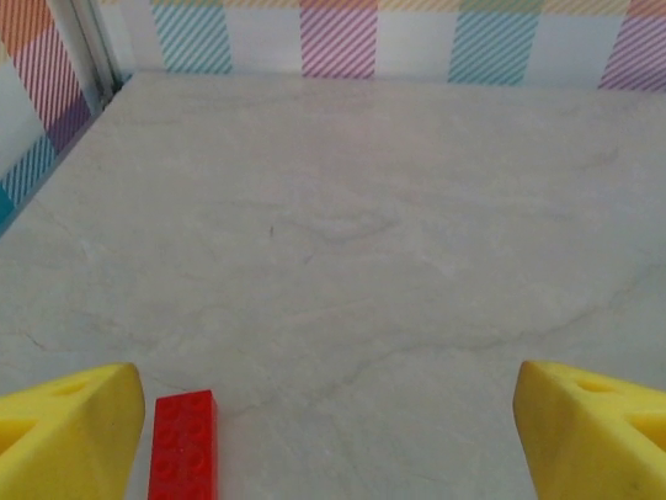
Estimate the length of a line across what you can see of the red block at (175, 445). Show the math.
Physical span ≈ 3.3 cm
Edge pixels: (153, 445), (216, 445)
Span in pixels = 216 - 153 = 63 px
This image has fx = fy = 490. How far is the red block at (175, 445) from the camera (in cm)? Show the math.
Depth = focal length × physical span / span in pixels = 490 × 3.3 / 63 = 25.7 cm
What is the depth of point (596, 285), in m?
0.348
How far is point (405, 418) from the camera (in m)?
0.281
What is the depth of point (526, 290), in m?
0.346
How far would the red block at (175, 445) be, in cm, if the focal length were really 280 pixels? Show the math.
Depth = focal length × physical span / span in pixels = 280 × 3.3 / 63 = 14.7 cm
